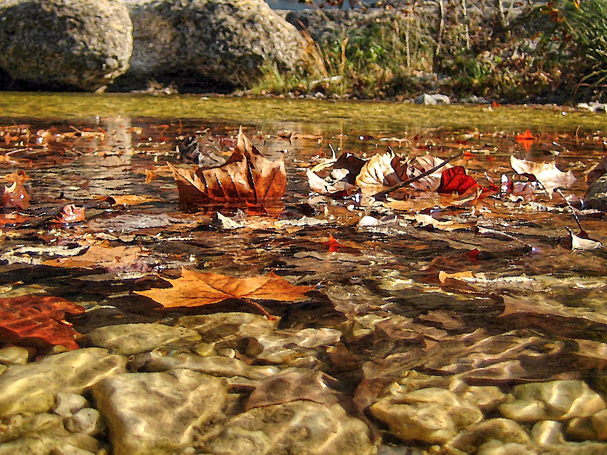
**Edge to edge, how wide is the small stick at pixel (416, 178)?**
5 millimeters.

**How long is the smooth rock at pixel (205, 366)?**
116 millimeters.

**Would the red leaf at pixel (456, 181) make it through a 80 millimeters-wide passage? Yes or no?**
Yes.

